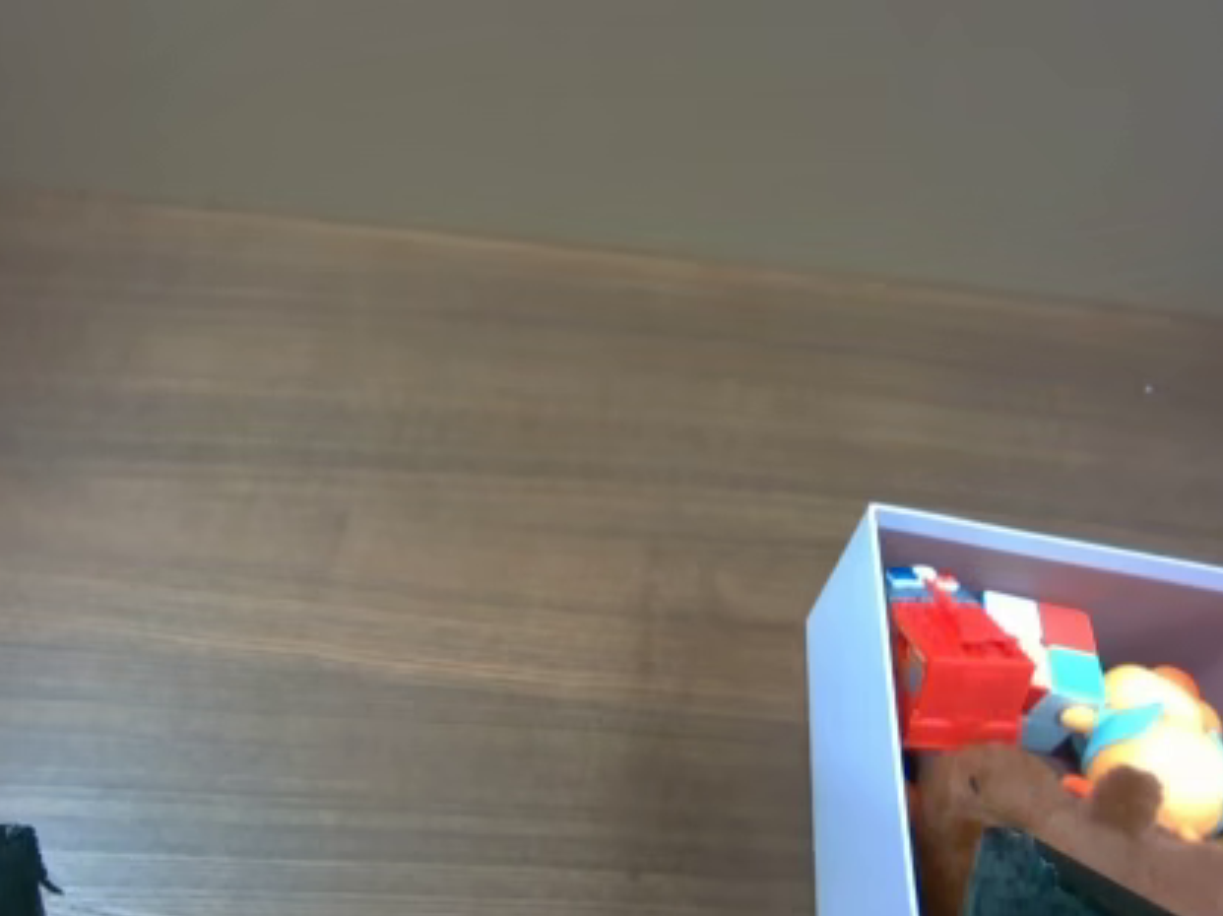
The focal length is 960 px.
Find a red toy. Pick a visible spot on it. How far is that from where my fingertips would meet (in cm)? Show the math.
Where the fingertips would meet: pixel (499, 874), depth ≈ 9.5 cm
Red toy: pixel (964, 666), depth ≈ 37.4 cm
Forward = object depth − fingertip depth = 37.4 − 9.5 = 27.9 cm
Right of the fingertips ≈ 17.9 cm
Down from the fingertips ≈ 1.8 cm
Distance = √(forward² + right² + down²) = √(27.9² + 17.9² + 1.8²) = 33.2 cm
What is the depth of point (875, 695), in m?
0.372
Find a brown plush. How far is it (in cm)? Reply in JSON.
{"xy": [985, 784], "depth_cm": 36.4}
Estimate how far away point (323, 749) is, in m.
0.428
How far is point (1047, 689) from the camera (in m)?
0.417
